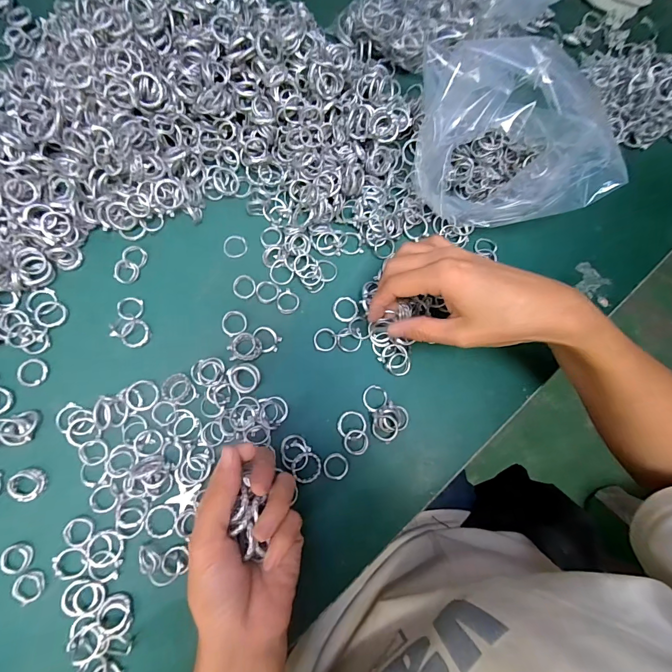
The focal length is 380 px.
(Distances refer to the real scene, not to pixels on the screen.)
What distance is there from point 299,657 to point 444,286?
1.178ft

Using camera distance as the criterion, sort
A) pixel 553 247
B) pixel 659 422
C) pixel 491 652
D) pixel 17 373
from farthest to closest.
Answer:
pixel 553 247 → pixel 17 373 → pixel 659 422 → pixel 491 652

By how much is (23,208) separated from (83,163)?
59 mm

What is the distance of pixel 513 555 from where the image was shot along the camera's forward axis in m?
0.361

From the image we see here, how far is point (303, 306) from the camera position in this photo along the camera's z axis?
0.330 meters

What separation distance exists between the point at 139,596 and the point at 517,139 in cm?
48.8

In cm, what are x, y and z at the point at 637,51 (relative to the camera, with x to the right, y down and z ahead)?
(31.7, -30.0, 39.7)

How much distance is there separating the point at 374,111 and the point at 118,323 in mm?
291

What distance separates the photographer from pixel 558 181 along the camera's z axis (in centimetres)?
32.2

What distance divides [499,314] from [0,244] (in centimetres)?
38.1

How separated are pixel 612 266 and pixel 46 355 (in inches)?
20.02

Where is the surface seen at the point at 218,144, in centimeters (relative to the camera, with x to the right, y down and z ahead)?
(-10.6, -17.2, 33.9)

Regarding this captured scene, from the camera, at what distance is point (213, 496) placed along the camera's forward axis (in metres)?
0.228

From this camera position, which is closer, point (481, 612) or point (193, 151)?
point (481, 612)

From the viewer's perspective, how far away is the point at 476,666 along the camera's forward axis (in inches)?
7.48

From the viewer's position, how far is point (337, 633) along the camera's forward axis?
332 millimetres

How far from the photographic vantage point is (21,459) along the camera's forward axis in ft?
0.965

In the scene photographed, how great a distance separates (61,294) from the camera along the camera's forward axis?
0.320 metres

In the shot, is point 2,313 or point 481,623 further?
point 2,313

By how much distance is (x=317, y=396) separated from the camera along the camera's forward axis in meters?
0.319

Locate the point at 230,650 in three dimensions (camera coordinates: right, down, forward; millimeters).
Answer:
(-59, 177, 212)

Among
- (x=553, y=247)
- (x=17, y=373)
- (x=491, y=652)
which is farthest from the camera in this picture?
(x=553, y=247)

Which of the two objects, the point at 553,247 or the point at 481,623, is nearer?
the point at 481,623
